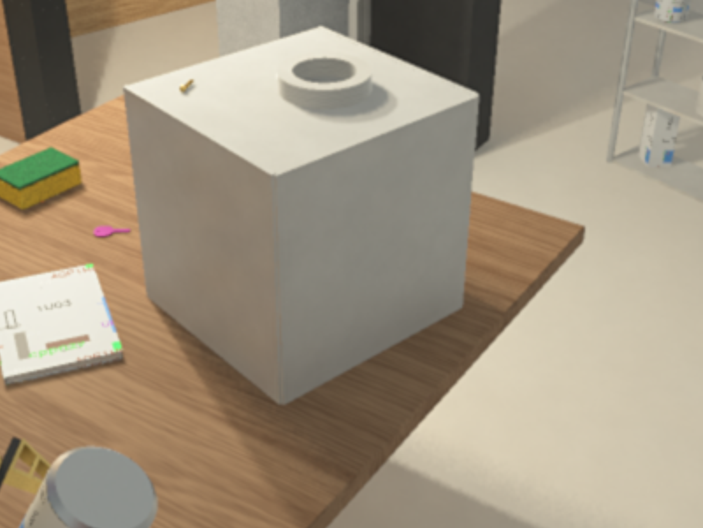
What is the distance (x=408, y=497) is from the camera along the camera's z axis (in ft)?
6.639

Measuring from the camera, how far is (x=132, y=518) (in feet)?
1.969

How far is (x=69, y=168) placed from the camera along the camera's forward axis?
1635mm

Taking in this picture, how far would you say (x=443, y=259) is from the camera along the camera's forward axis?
1323 millimetres

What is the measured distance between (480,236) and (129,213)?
1.717 ft

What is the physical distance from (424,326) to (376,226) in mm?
203

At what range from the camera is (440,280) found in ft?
4.387

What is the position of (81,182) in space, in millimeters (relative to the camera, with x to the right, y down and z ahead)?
(-423, -129, 1665)

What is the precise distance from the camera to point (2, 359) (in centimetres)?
127.8

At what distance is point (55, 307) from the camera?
1.369m

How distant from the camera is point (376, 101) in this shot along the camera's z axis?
3.996 ft

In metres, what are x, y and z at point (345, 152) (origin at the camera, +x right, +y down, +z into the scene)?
(-0.006, -0.118, 1.121)

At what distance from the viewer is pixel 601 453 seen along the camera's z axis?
2129 millimetres

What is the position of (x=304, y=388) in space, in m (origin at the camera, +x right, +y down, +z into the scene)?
(-0.054, 0.144, 1.245)
